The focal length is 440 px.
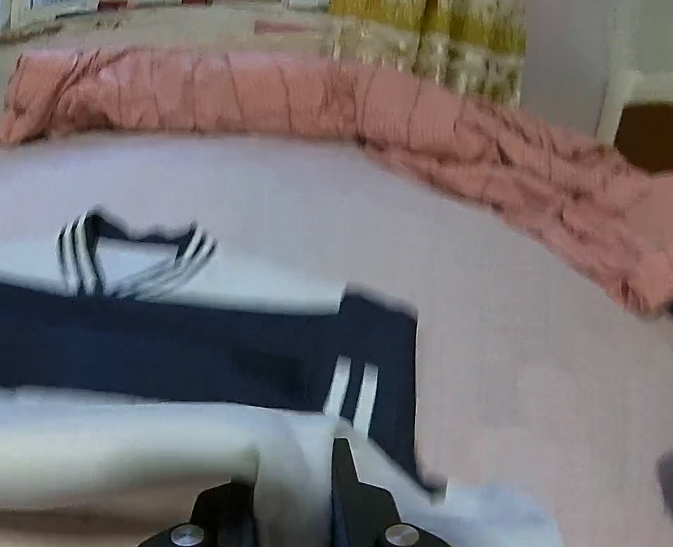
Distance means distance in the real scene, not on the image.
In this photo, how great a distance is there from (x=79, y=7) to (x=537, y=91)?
5.003 feet

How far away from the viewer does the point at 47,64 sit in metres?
0.79

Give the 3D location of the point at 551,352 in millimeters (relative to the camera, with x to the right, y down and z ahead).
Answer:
(222, 73, 405)

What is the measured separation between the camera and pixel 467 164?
0.79 metres

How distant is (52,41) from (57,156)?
2.378ft

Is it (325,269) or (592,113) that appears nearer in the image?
(325,269)

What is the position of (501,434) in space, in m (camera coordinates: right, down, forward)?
(0.127, 0.116, 0.296)

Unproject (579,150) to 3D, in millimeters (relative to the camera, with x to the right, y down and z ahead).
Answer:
(495, -266, 770)

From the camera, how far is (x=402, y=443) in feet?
0.88

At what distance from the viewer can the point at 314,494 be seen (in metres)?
0.09

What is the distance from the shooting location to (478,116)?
2.774 feet

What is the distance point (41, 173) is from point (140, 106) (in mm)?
332

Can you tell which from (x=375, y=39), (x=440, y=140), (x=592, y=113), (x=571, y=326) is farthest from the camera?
(x=592, y=113)

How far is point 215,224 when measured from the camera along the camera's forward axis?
0.52 meters

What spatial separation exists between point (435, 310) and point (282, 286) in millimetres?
154

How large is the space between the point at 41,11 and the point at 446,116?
1.45 metres

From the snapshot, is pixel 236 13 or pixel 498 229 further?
pixel 236 13

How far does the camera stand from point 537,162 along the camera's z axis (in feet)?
2.45

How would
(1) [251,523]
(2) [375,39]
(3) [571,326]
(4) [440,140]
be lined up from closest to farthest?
(1) [251,523] < (3) [571,326] < (4) [440,140] < (2) [375,39]

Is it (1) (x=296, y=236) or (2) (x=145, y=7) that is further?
(2) (x=145, y=7)

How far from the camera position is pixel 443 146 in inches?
32.63

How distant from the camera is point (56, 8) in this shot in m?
1.10

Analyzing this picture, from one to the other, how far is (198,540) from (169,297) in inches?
12.95
